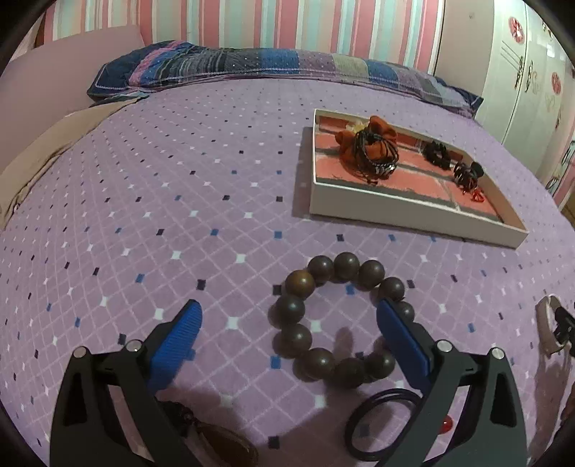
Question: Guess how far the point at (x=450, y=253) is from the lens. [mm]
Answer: Maybe 179 mm.

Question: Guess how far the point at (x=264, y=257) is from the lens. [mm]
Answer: Maybe 167 mm.

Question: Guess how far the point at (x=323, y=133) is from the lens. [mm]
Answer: Maybe 336 mm.

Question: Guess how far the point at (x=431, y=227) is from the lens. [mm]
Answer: Maybe 191 mm.

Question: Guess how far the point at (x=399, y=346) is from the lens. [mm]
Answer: Maybe 81 mm.

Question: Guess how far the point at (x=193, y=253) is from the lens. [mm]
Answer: Maybe 163 mm.

